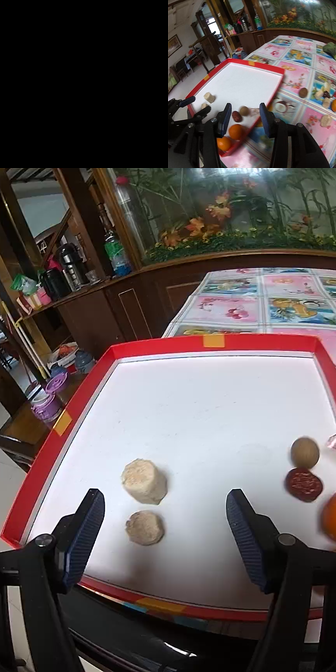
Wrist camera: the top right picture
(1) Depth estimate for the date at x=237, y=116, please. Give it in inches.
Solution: 6.3 inches.
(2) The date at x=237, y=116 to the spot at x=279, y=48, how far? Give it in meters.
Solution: 0.386 meters.
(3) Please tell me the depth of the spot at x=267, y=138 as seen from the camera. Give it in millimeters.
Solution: 128 millimeters.
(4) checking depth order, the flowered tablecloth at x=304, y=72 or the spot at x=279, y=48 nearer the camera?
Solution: The flowered tablecloth at x=304, y=72.
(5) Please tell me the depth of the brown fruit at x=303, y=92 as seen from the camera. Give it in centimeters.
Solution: 15.9 centimeters.
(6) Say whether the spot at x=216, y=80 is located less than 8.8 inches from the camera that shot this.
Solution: No.
